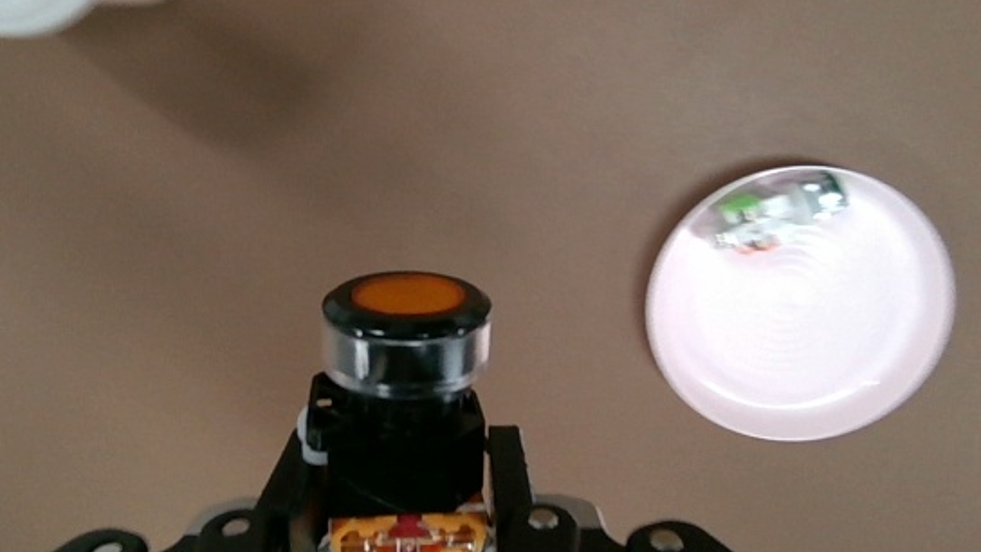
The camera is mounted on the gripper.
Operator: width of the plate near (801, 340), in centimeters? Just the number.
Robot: 18.8
